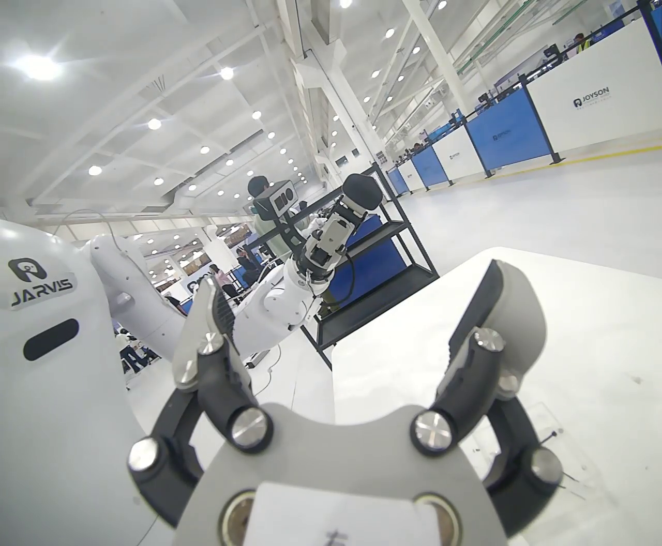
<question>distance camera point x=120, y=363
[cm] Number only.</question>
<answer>35.1</answer>
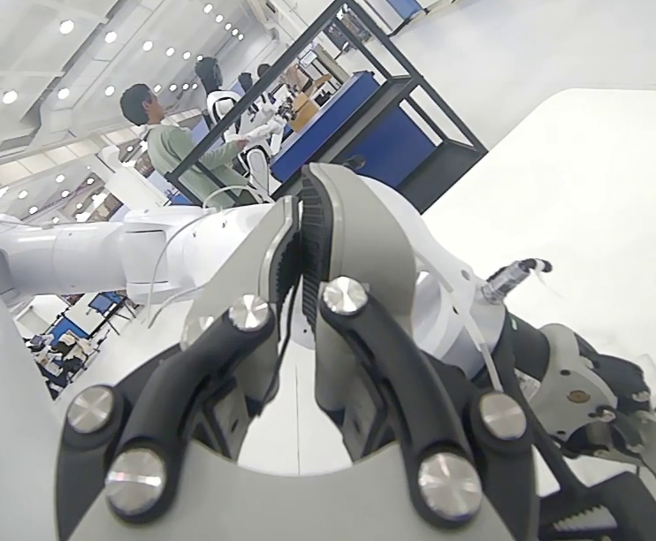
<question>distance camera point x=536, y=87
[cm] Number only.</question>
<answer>234.1</answer>
